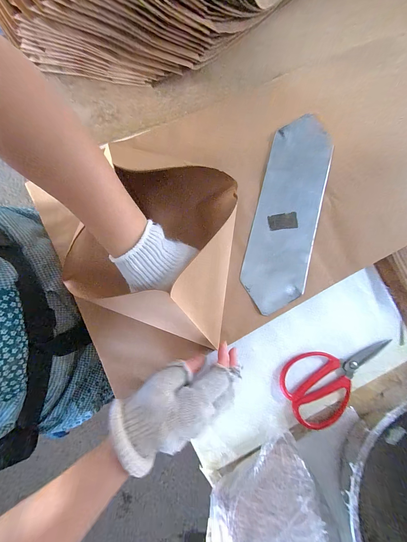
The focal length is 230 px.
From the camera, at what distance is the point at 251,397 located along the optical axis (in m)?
0.326

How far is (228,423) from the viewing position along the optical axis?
31.7 centimetres

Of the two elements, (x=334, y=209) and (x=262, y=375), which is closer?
(x=262, y=375)

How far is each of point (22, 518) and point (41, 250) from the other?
0.958ft

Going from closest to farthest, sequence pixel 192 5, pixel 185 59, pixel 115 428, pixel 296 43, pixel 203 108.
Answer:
pixel 115 428
pixel 192 5
pixel 185 59
pixel 203 108
pixel 296 43

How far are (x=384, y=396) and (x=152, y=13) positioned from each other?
652 millimetres

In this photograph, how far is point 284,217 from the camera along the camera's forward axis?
363 millimetres

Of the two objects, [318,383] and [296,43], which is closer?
[318,383]

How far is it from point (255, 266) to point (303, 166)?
0.192m

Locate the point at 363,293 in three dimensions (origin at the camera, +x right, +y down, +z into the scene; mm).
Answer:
(258, 37, 363)

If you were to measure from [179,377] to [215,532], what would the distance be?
189 millimetres

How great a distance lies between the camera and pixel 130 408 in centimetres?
24.1

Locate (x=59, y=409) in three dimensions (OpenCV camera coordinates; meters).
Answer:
(-0.219, 0.211, 0.342)

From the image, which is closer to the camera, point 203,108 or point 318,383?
point 318,383

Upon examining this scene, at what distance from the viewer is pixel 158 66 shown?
377 millimetres

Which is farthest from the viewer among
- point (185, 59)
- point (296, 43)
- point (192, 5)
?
point (296, 43)

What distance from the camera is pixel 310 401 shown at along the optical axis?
322 mm

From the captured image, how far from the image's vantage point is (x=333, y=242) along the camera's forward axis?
1.181ft

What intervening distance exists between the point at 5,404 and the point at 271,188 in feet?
1.532

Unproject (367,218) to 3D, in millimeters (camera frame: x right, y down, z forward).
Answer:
(267, -86, 366)

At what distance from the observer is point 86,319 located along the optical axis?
1.068 ft

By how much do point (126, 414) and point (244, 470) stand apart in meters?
0.165

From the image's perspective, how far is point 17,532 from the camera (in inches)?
7.86
